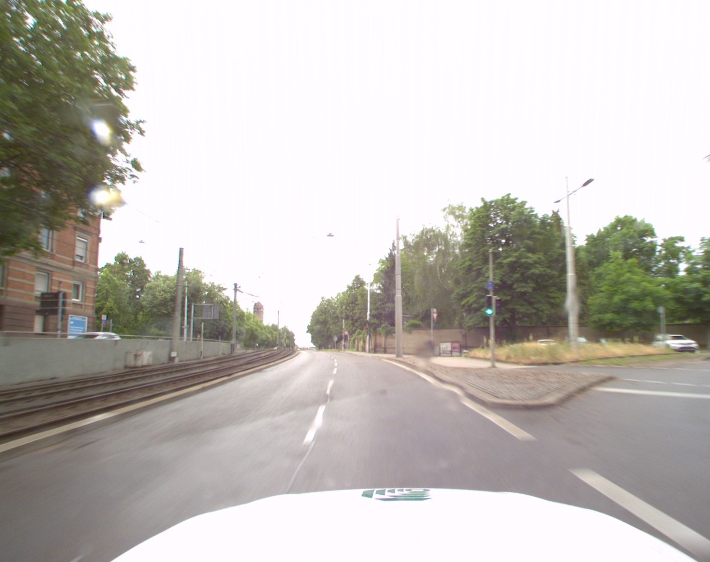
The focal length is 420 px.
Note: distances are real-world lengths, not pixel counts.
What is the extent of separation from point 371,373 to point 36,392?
35.2ft

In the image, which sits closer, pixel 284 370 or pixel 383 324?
pixel 284 370

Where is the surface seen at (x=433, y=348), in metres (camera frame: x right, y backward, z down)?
(8.57, -43.70, 7.08)

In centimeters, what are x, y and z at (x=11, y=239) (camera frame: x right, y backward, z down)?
(-1755, -2372, -195)

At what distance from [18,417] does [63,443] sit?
4260 mm

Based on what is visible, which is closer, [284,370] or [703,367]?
[703,367]

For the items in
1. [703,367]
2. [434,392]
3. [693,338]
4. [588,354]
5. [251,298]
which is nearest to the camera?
[434,392]

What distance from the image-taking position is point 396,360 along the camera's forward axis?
887 inches

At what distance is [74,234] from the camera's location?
3753cm

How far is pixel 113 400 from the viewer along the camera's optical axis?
12016 mm

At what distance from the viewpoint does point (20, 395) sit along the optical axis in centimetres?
1319

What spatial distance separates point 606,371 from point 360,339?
51.8 metres

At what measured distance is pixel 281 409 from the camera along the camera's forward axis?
8374mm

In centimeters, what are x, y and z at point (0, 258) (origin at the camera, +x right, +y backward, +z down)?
(-1946, -2542, -104)

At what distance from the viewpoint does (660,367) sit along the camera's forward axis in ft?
43.9

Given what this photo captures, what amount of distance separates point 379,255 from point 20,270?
36.9 m

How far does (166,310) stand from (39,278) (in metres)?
32.9

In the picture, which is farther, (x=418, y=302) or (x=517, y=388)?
(x=418, y=302)

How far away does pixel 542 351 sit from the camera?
63.2 feet

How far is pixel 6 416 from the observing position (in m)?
9.18

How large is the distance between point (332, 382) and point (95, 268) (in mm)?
34680

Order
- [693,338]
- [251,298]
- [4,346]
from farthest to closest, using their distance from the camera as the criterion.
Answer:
[251,298] → [693,338] → [4,346]

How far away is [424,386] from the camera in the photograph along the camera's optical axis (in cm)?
1120
